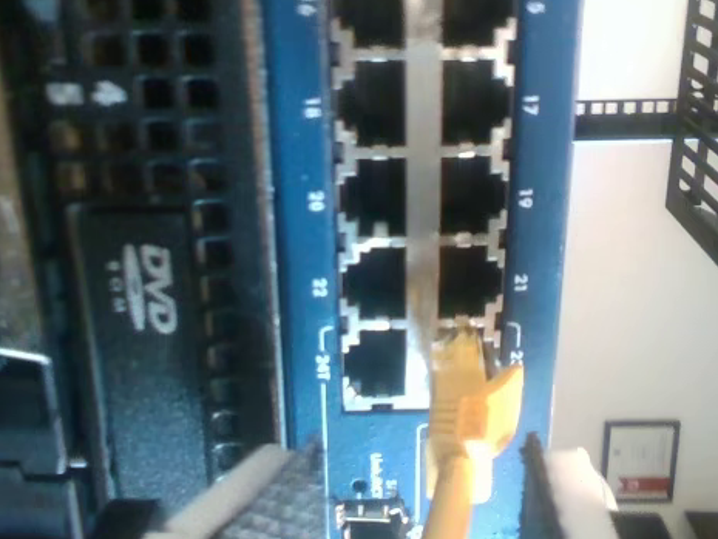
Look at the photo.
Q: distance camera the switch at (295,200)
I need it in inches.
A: 5.5 in
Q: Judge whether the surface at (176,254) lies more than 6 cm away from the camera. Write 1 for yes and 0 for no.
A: 1
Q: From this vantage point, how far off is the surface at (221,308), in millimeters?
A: 135 mm
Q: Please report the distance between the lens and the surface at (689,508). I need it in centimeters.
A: 461.7 cm
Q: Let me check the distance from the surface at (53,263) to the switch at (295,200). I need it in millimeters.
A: 35 mm
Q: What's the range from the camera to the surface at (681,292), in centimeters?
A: 399.7 cm
